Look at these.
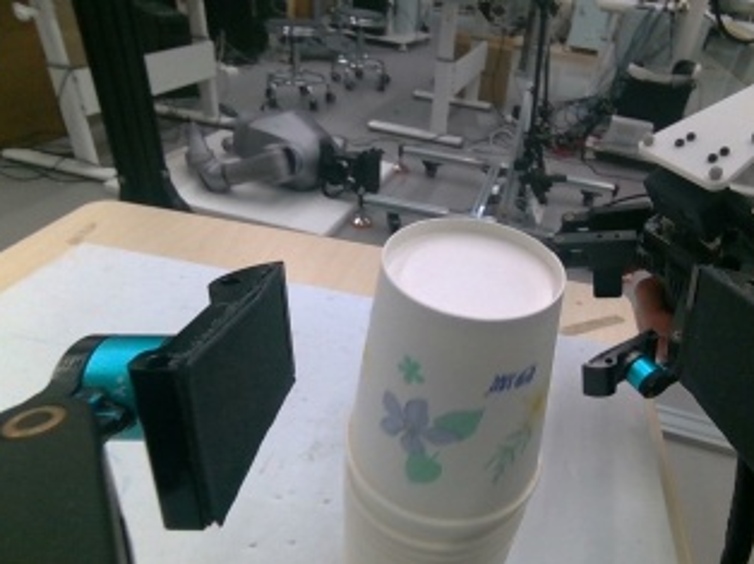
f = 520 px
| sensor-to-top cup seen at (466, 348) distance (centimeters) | 13.6 |
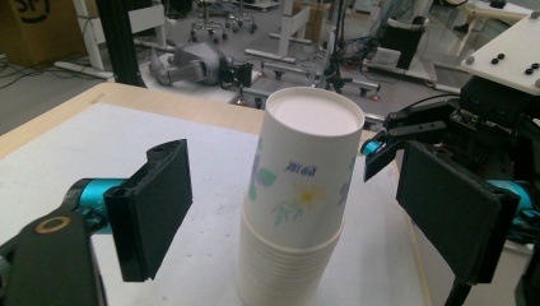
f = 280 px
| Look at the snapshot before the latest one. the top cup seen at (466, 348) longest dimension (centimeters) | 10.1 |
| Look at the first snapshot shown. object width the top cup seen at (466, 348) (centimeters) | 5.7 |
